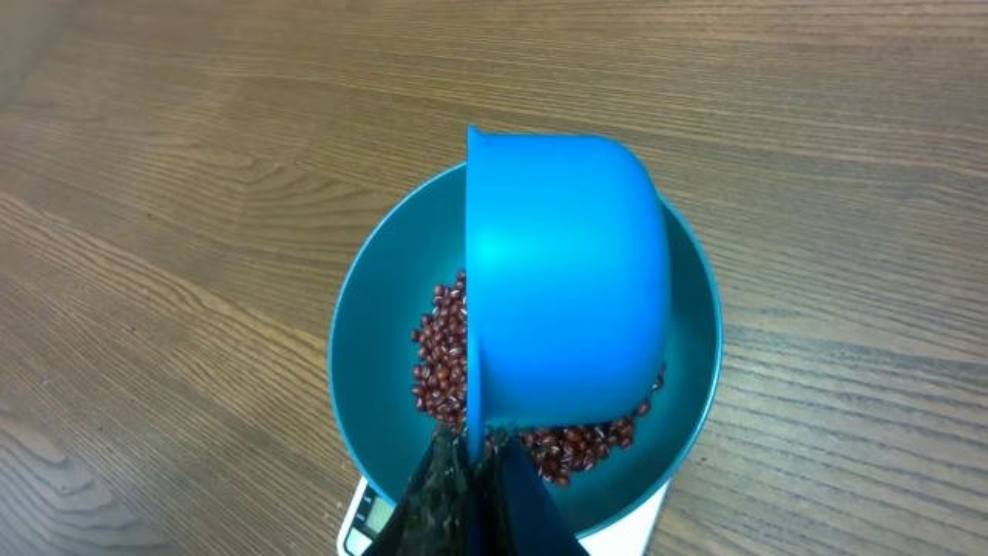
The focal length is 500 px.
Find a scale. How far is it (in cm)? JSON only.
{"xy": [365, 502], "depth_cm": 28.5}
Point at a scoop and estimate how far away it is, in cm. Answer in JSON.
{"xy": [564, 232], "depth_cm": 10.7}
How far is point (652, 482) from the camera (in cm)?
17.1
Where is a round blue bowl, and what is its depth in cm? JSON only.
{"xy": [409, 257], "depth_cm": 26.3}
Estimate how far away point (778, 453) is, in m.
0.25
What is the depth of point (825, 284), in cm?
26.7
